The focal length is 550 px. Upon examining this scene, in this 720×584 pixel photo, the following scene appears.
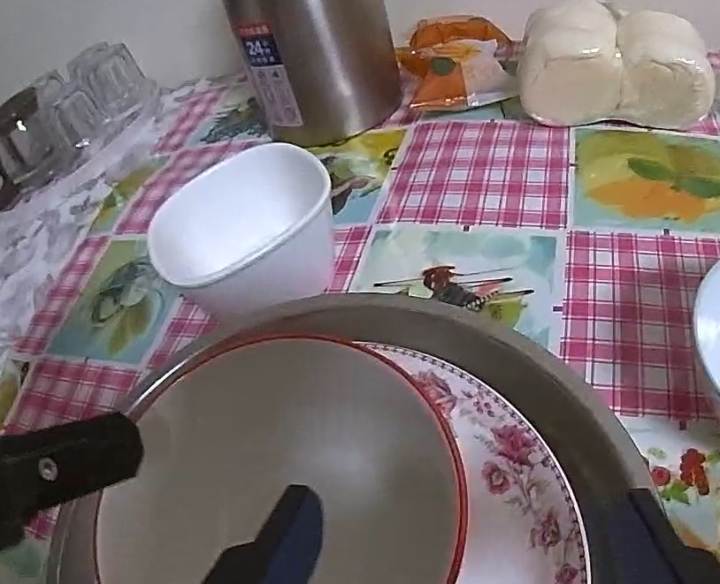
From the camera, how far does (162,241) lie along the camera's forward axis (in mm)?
316

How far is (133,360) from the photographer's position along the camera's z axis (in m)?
0.336

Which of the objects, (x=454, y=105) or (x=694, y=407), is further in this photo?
(x=454, y=105)

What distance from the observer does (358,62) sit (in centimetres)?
40.9

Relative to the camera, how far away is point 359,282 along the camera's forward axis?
0.324 m

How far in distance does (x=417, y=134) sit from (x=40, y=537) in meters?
0.391

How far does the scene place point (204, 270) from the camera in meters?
0.347

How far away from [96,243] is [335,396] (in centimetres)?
37.0

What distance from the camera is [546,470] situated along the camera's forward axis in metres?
0.166

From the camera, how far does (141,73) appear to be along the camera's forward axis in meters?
0.620

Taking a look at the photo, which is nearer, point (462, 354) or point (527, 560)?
point (527, 560)

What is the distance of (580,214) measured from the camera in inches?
12.39

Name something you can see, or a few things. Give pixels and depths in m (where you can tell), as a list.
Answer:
- orange packet (453, 68): 0.404 m
- red-rimmed white dish (294, 435): 0.179 m
- steel pan (541, 372): 0.186 m
- white square bowl (244, 231): 0.366 m
- small glass pot (26, 139)
- pink floral plate (541, 549): 0.160 m

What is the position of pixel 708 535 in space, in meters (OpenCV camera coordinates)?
(0.141, 0.100, 0.174)

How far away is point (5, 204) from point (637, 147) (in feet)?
2.248

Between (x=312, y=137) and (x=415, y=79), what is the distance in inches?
4.63

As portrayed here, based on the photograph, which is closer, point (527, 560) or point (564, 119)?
point (527, 560)

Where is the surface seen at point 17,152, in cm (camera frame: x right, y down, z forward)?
(-43.9, -18.3, 57.3)
